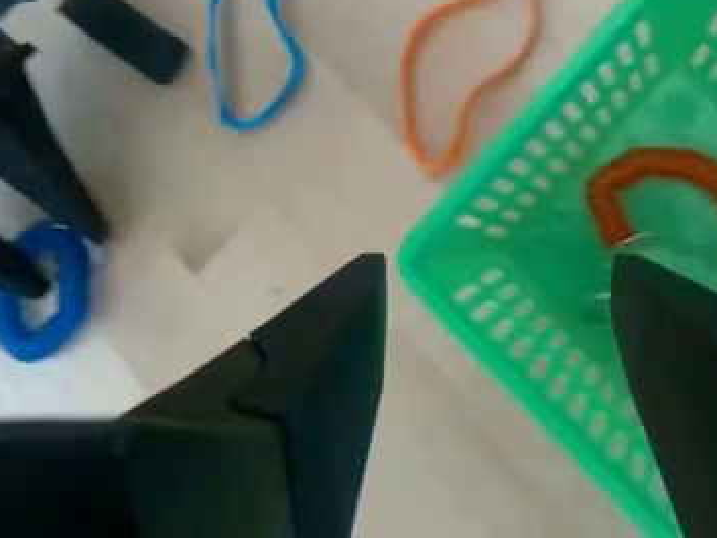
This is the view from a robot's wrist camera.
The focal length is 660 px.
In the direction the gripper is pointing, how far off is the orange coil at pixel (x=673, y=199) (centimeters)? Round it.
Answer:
10
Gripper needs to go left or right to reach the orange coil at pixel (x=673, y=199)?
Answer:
right
